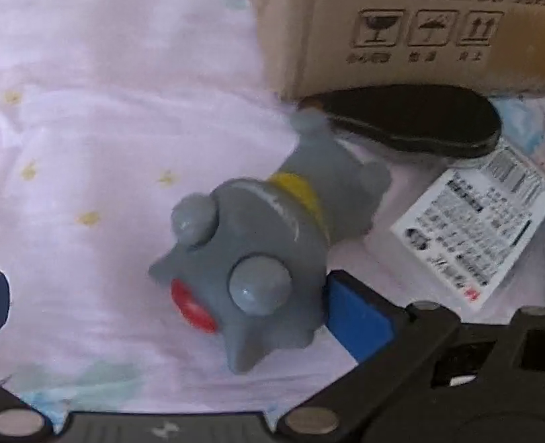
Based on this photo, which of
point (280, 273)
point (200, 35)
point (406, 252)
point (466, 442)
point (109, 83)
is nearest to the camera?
point (466, 442)

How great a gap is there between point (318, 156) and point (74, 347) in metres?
0.100

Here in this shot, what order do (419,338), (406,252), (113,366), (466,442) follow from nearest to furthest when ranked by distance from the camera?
(466,442)
(419,338)
(113,366)
(406,252)

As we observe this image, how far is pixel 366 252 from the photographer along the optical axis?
18.1 centimetres

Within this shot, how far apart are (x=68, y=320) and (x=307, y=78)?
129mm

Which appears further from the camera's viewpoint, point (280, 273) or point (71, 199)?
point (71, 199)

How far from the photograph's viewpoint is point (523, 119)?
0.225 m

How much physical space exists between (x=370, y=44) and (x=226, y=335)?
0.402ft

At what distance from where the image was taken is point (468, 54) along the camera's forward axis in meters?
0.200

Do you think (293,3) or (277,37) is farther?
(277,37)

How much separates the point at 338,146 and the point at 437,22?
0.072 metres

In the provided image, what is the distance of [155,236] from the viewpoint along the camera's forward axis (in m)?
0.174

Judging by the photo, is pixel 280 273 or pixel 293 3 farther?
pixel 293 3

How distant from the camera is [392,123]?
19.2cm

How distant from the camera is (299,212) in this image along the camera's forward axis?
13.6 centimetres

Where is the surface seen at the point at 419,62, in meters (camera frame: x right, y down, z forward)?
(0.065, -0.064, 0.199)

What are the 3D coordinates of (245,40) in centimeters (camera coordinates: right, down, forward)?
(-1.1, -8.6, 22.9)

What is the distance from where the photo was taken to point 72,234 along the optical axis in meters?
0.169

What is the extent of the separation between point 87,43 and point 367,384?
20.4 cm

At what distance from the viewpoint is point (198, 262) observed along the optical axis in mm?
136

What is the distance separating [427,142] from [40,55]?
177mm

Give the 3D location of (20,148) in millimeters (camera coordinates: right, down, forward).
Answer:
(-101, -28, 182)

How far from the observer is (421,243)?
0.175 meters
